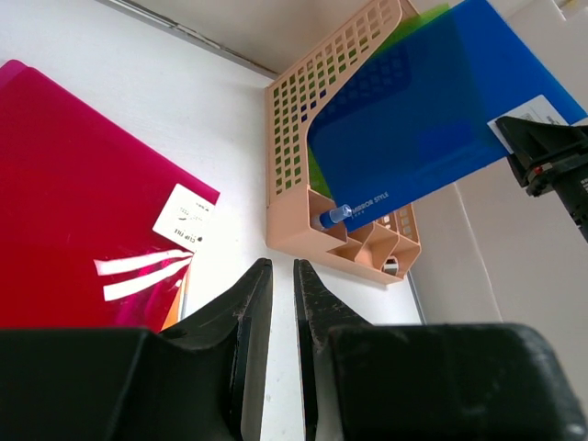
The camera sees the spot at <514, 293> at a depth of 74.0 centimetres.
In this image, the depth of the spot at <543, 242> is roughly 70.8 centimetres.
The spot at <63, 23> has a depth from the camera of 41.9 centimetres.
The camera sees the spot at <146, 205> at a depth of 38.5 centimetres.
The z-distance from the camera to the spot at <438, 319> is 84.2 centimetres.
